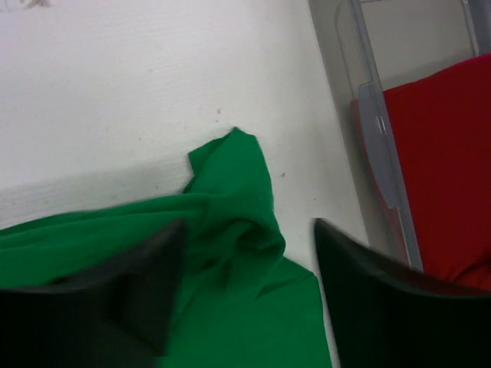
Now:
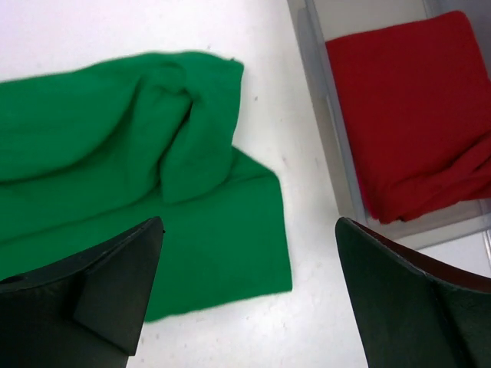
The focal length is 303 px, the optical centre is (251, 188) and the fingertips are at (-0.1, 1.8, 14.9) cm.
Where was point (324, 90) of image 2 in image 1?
[396, 202]
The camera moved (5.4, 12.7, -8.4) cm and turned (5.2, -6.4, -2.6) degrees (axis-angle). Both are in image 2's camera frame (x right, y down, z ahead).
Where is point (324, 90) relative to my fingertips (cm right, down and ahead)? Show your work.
Match in image 1: (396, 202)
Lens distortion: small
Without the rotation = (396, 202) rotated by (-5.2, 6.4, 2.6) degrees = (440, 239)
Shift in y = 239 - 90 = 149 px
Pixels from centre = 239 - 188 = 51 px
Depth = (focal length * move down - pixels from centre * move ahead) / shift = (303 * 12.7 - 51 * (-8.4)) / 149 = (3848.1 - (-428.4)) / 149 = 4276.5 / 149 = 28.7 cm
Right of the camera = (x - centre x) * depth / focal length = (324 - 251) * 28.7 / 303 = 6.9 cm
Down from the camera = (y - centre y) * depth / focal length = (90 - 188) * 28.7 / 303 = -9.3 cm
Offset = (right, down, depth) - fingertips = (6.9, -9.3, 28.7) - (-0.1, 1.8, 14.9) = (7.0, -11.1, 13.8) cm
Would the fingertips close on that exact spot? no
